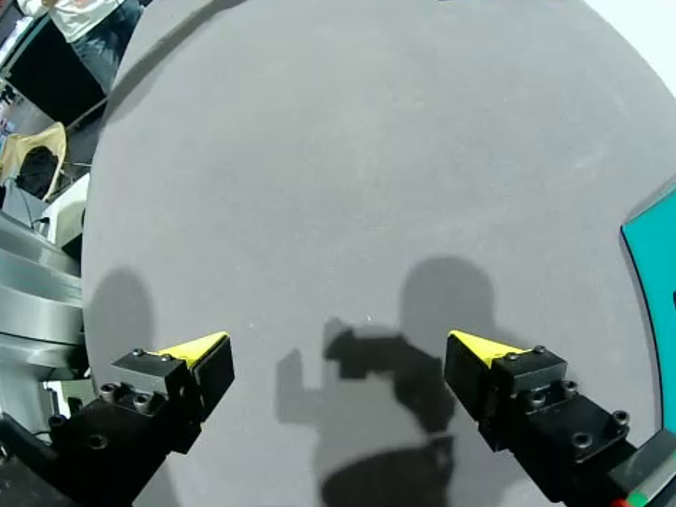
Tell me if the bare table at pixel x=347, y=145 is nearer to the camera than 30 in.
yes
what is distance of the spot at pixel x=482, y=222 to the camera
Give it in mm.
Roughly 231 mm.
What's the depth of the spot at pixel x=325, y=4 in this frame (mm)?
The spot at pixel x=325, y=4 sits about 350 mm away.
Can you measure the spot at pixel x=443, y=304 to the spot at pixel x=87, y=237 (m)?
Around 0.448 m, point to point.
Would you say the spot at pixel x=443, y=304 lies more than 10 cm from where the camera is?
yes
